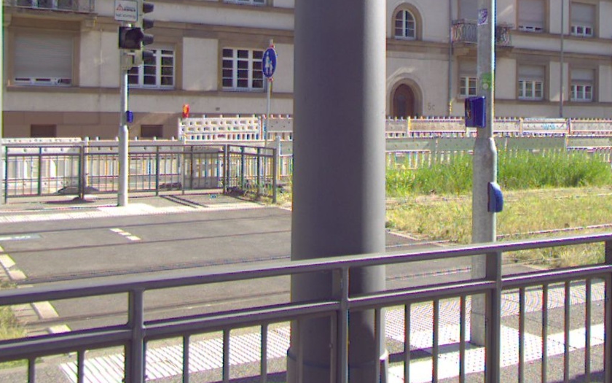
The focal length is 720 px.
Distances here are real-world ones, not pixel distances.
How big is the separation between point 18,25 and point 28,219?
14.9 m

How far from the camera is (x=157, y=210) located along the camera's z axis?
11.4 m

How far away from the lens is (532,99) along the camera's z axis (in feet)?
113

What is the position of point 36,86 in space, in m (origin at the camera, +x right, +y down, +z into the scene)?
(-8.79, -3.30, 23.22)

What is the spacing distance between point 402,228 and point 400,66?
71.3 feet

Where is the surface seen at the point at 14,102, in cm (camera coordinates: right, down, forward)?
(-937, -275, 2297)

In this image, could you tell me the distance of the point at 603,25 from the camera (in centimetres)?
3655

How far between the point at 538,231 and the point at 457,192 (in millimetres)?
4570

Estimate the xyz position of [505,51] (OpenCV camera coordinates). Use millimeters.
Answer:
(9394, -6323, 33259)

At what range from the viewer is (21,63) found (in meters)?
23.1

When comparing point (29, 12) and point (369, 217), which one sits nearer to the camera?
point (369, 217)

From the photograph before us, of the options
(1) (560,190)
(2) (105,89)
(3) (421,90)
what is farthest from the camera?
(3) (421,90)

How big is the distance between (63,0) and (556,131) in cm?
1643

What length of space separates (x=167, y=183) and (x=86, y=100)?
37.7ft

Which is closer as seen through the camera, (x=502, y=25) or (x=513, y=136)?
(x=513, y=136)

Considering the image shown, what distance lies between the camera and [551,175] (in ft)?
55.8

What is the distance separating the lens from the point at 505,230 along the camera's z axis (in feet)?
31.1

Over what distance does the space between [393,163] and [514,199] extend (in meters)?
3.16

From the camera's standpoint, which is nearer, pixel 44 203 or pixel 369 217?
pixel 369 217

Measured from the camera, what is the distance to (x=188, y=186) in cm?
1485

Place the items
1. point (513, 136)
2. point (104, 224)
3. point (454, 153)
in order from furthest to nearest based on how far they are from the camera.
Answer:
point (513, 136) > point (454, 153) > point (104, 224)

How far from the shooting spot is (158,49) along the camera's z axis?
25326 mm

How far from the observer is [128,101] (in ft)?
81.2
